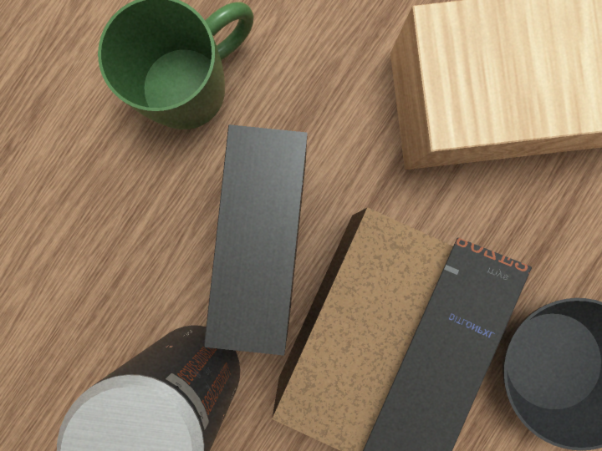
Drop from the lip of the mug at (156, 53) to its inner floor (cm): 5.8
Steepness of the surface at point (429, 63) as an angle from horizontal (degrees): 0
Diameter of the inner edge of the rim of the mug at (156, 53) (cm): 6.6
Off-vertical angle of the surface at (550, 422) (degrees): 27
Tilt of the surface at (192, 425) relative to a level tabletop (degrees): 45
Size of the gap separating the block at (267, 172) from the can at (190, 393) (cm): 1.3
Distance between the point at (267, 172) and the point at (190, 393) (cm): 11.6
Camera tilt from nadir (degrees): 2
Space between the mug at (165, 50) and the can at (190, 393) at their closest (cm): 13.8
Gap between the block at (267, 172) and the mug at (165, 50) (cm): 3.4
